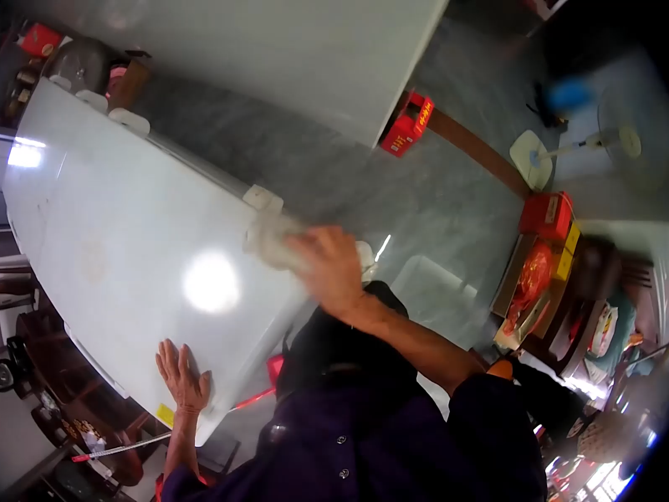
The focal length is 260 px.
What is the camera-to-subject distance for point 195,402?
40.9 cm

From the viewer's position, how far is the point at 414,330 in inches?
14.21

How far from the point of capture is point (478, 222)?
1.315 meters

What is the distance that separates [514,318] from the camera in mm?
1124

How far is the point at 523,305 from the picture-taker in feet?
3.652

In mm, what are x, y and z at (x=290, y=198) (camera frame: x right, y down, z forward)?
(-211, -253, 1211)

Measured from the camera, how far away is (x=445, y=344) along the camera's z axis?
35.4 centimetres

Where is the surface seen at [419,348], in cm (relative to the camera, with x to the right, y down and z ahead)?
(12.9, 14.1, 34.7)

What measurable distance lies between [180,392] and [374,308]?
0.430 meters

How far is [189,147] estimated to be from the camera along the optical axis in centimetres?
120.4

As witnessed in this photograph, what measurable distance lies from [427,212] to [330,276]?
110.6 cm

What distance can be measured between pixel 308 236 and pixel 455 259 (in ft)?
4.237

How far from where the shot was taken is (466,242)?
4.457 ft

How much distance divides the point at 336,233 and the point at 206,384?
40.7 centimetres

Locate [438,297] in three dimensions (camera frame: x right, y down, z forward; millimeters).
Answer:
(627, 277, 1443)

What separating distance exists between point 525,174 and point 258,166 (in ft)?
5.165

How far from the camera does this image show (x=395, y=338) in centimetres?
35.2
